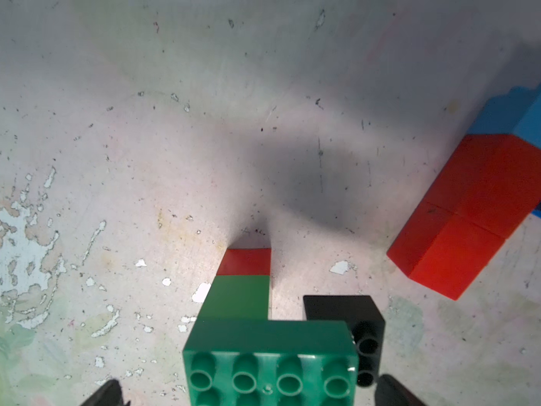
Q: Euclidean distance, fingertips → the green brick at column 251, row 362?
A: 19 mm
